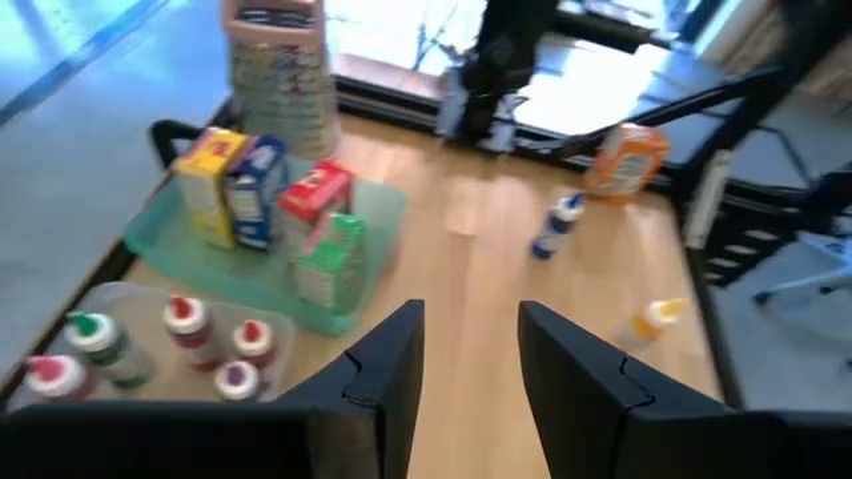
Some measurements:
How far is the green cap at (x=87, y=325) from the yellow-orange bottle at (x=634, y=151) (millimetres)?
Around 658 mm
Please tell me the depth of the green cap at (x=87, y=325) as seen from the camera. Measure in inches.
Around 13.2 in
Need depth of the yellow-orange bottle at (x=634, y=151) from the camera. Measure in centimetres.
Around 61.5 cm
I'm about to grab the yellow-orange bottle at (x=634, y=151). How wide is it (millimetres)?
Around 122 mm
